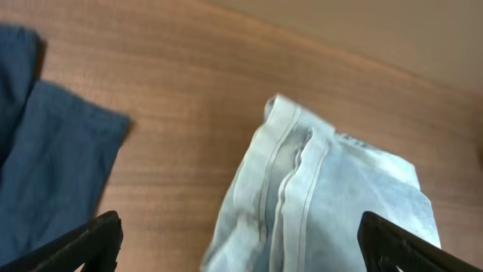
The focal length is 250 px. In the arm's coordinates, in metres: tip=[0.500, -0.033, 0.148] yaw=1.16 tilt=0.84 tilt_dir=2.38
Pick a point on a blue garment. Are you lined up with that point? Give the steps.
Blue garment: pixel (63, 134)
Going straight down, the gripper lands at: (180, 219)
Gap right in the image ≈ -0.108 m
Gap up in the image ≈ 0.068 m
Image right, in the arm's axes = (cos(yaw), sin(yaw)) = (cos(1.16), sin(1.16)) = (0.399, 0.917)
Image up, in the arm's axes = (-sin(yaw), cos(yaw)) = (-0.917, 0.399)
Move = gap right × image right + gap up × image up = -0.108 × (0.399, 0.917) + 0.068 × (-0.917, 0.399) = (-0.105, -0.072) m
Target = tip + move = (0.500, -0.033) + (-0.105, -0.072) = (0.395, -0.105) m
Distance to move = √((-0.105)² + (-0.072)²) = 0.127 m
Lined up (within 0.02 m)? 0.127 ≥ 0.02, so no
